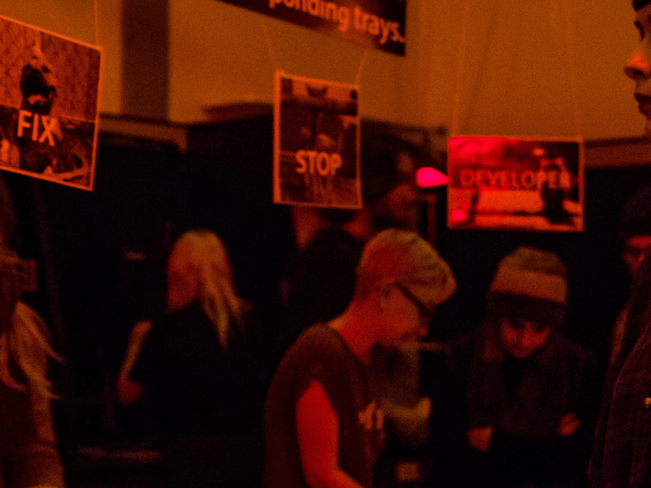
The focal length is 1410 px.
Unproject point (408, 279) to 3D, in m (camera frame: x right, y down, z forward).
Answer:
(0.18, 0.08, 3.19)

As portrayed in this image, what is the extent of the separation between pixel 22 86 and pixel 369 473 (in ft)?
4.71

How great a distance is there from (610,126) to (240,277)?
2.49m

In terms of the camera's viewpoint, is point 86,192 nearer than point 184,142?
Yes

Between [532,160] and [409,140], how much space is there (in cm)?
64

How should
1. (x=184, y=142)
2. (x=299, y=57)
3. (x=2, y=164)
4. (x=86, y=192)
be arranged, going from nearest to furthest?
(x=2, y=164) < (x=86, y=192) < (x=184, y=142) < (x=299, y=57)

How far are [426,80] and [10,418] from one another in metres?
3.94

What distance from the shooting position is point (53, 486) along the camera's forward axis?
7.74ft

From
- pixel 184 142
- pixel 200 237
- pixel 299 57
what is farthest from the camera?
pixel 299 57

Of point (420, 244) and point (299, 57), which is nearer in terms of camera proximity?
point (420, 244)

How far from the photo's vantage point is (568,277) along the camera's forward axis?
12.3 feet

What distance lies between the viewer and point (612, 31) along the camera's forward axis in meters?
5.46

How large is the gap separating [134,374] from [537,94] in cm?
278

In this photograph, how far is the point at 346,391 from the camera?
3.06 m

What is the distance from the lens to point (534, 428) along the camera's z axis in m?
3.43

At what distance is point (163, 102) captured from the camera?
5.06 m

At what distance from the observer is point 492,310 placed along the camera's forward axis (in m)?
3.47

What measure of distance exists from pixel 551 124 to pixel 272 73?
1.13 meters

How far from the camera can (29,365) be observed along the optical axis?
7.75 ft

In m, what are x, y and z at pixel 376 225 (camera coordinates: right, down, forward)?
(0.12, -0.04, 3.31)

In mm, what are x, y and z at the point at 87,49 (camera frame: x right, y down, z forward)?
(-343, -279, 2026)

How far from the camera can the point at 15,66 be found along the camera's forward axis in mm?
1909
